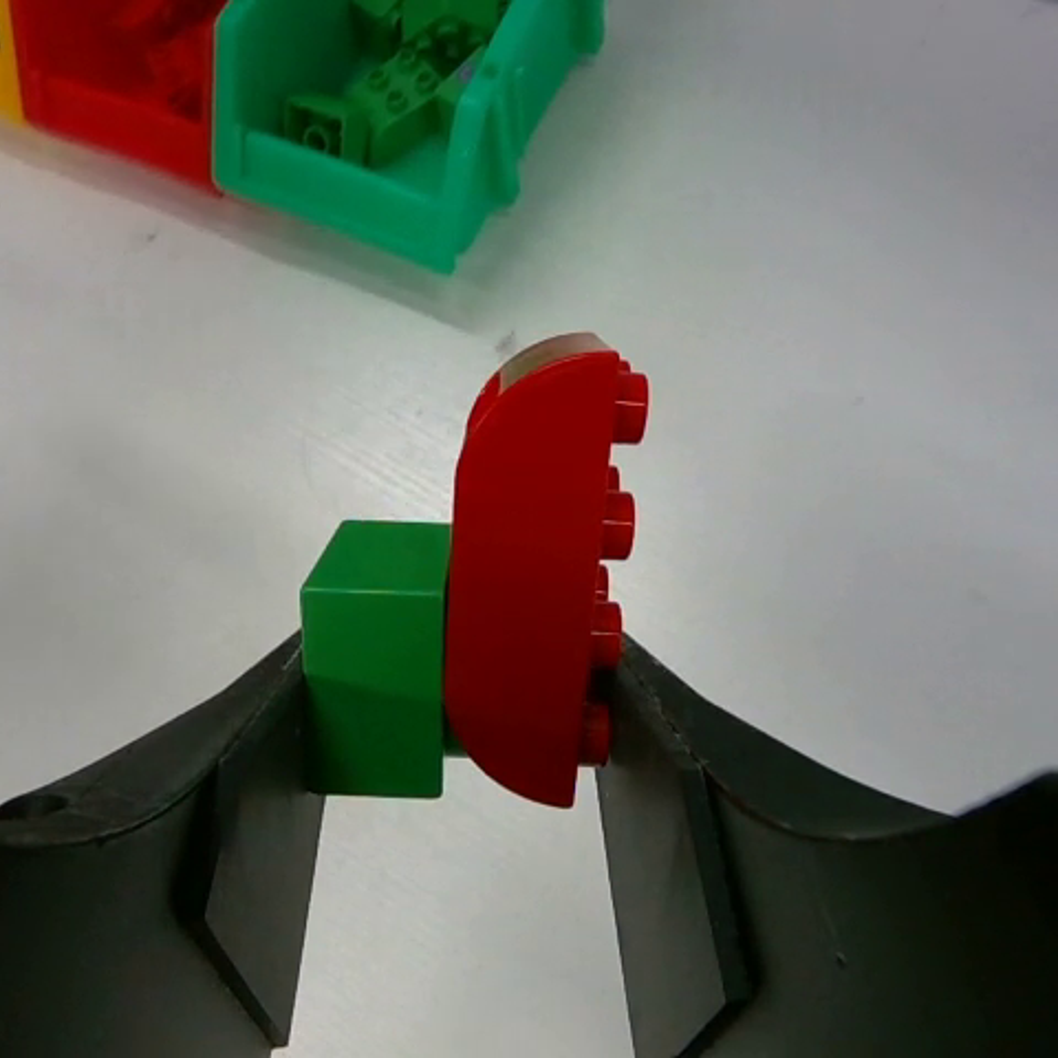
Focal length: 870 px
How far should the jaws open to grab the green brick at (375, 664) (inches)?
0.8 in
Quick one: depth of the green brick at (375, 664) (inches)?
4.7 in
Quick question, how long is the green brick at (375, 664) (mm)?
43 mm
